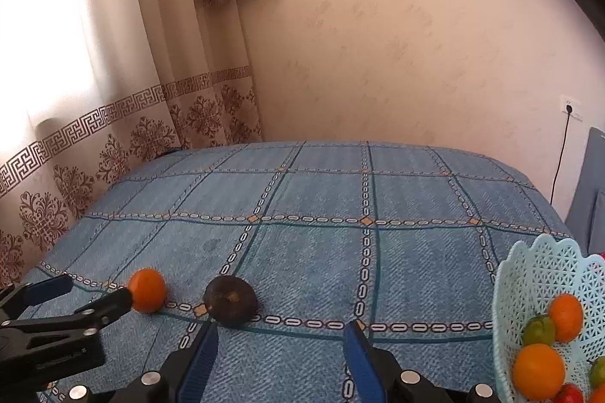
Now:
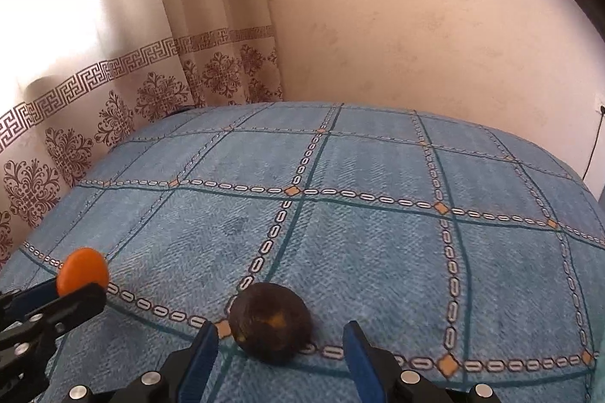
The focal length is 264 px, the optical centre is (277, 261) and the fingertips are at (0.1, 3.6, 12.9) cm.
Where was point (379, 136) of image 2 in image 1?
[328, 169]
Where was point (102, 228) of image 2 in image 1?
[111, 250]
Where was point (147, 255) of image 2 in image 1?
[149, 267]
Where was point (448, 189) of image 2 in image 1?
[375, 206]
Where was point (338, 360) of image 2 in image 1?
[275, 324]
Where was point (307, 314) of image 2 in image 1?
[255, 297]
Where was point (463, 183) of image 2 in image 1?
[391, 199]
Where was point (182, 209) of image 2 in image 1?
[173, 235]
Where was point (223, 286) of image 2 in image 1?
[202, 284]
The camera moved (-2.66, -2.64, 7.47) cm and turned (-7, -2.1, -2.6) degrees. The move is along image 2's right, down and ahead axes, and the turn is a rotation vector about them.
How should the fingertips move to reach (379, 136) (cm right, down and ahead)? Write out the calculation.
Same point in image 1: (328, 169)
Lens distortion: too large to triangulate
Estimated depth ≈ 27.3 cm
Right of the camera ≈ 12.1 cm
Down from the camera ≈ -15.0 cm
From the fingertips = (right, down, depth) - fingertips = (12.1, -15.0, 27.3) - (0.1, 3.6, 12.9) = (12.0, -18.6, 14.4) cm
Would the fingertips close on that exact spot? no
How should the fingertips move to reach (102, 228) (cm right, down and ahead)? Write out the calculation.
Same point in image 1: (111, 250)
Lens distortion: significant, but it mostly cancels in the depth
With the camera's turn undone = (111, 250) rotated by (7, 2.1, 2.6) degrees = (123, 211)
Disparity in x = 123 - 102 = 21 px
Pixels from centre = 123 - 277 = -154 px
Depth = (focal length × move right - pixels from centre × move ahead) / disparity = (264 × (-2.66) - (-154) × 7.47) / 21 = (-702.24 - (-1150.38)) / 21 = 448.14 / 21 = 21.3 cm
Right of the camera ≈ -17.0 cm
Down from the camera ≈ -3.2 cm
From the fingertips = (right, down, depth) - fingertips = (-17.0, -3.2, 21.3) - (0.1, 3.6, 12.9) = (-17.1, -6.8, 8.4) cm
Would the fingertips close on that exact spot? no
